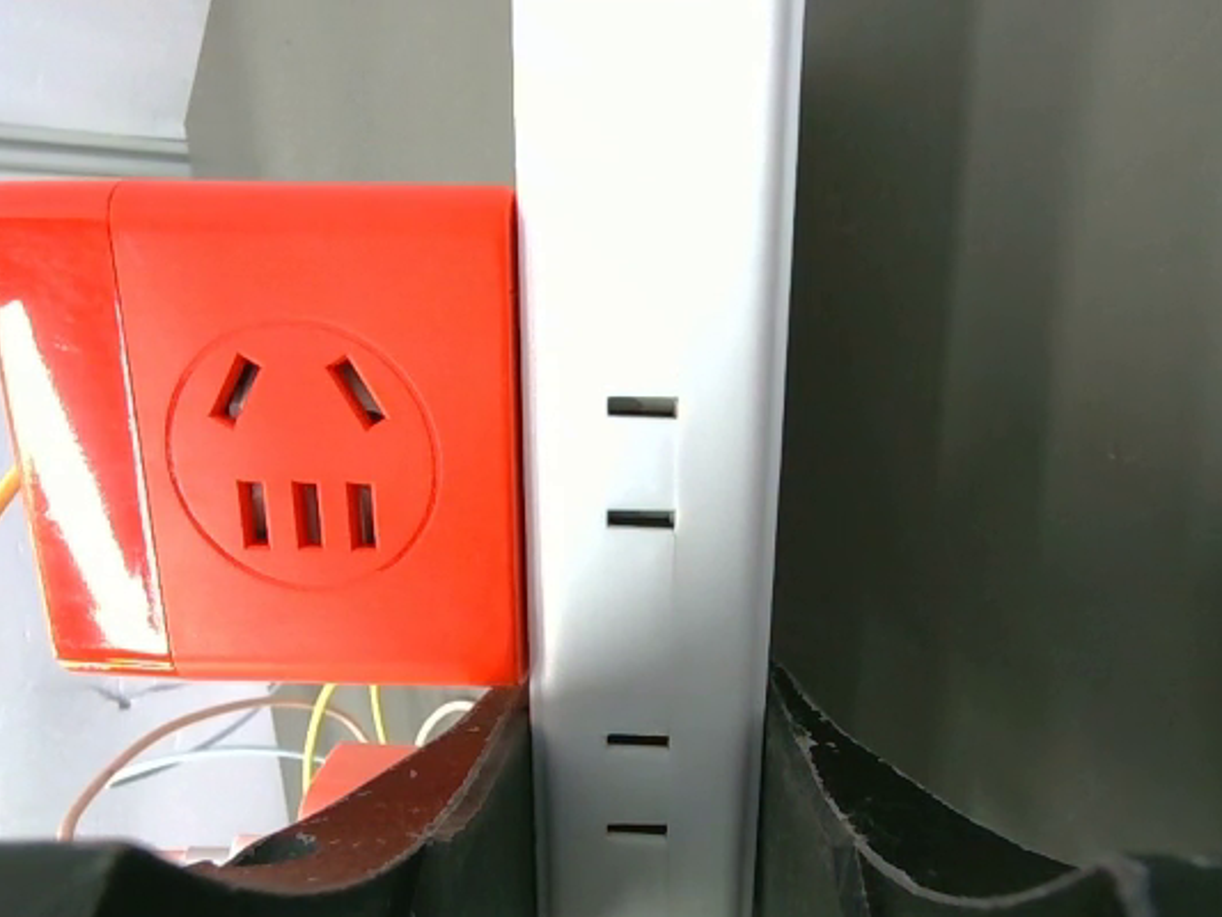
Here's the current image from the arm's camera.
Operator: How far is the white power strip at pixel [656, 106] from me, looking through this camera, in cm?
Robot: around 9.2 centimetres
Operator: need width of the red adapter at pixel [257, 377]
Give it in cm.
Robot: around 6.0 centimetres
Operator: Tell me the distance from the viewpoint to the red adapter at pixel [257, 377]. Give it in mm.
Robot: around 101 millimetres
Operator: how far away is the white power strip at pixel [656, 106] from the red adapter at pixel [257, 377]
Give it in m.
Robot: around 0.053 metres
